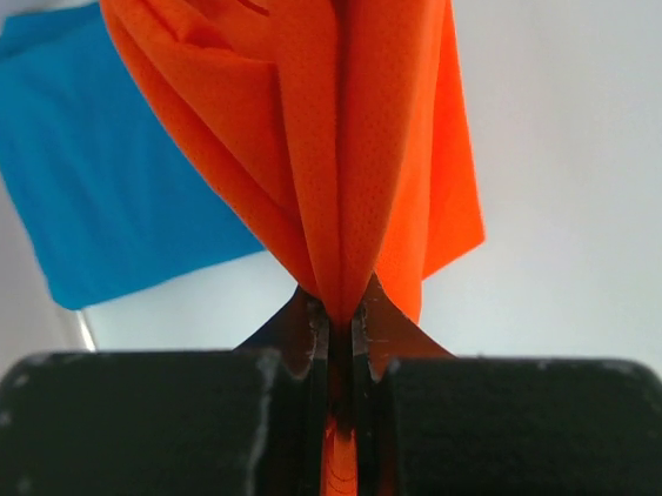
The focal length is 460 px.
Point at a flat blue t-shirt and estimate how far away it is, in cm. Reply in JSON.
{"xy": [98, 190], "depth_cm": 36.3}
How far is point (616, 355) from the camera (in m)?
0.302
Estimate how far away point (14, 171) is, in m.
0.350
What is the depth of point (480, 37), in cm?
29.4
